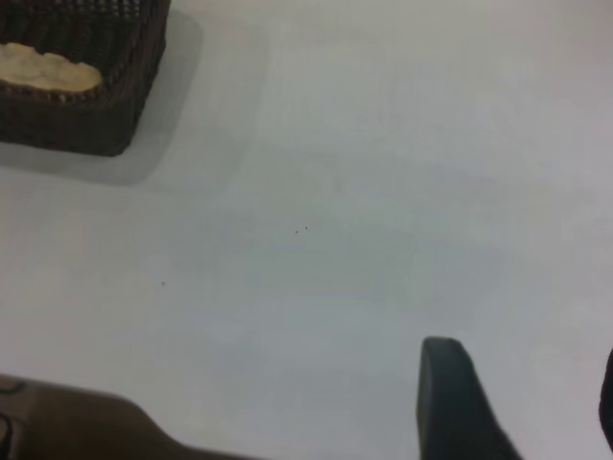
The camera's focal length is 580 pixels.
Can you tell how far the basket at (85, 106) is from the camera, in millimeters? Format: JSON
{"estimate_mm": 405}

Does the surface at (490, 305) lie beyond 900 millimeters of the camera? Format: JSON
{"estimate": false}

What's the depth of the bread at (45, 67) in this frame, in millimeters? Format: JSON
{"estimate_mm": 480}

is the surface at (152, 89) nearer to camera compared to the surface at (289, 310)
Format: JSON
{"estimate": false}

Find the distance between the surface at (580, 405) and the camera. In millimeters, please. Format: JSON
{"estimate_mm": 424}

